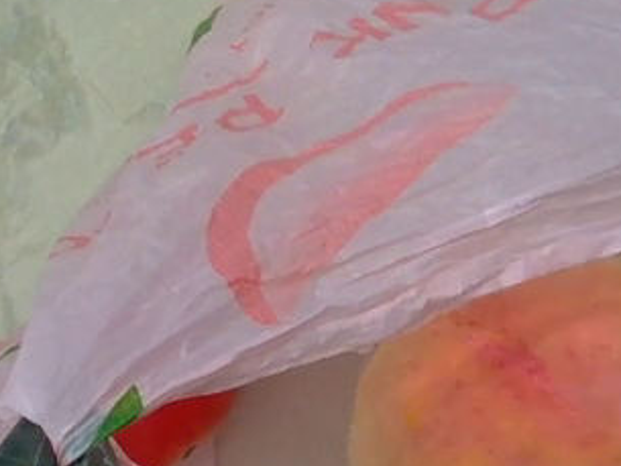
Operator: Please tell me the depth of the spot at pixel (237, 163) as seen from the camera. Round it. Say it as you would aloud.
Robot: Seventeen centimetres
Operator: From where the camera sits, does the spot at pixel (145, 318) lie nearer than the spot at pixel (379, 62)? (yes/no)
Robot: Yes
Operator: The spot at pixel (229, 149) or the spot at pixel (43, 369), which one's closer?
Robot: The spot at pixel (43, 369)
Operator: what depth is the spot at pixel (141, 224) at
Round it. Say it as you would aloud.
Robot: Fifteen centimetres
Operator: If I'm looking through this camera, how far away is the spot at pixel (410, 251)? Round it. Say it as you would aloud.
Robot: Fifteen centimetres
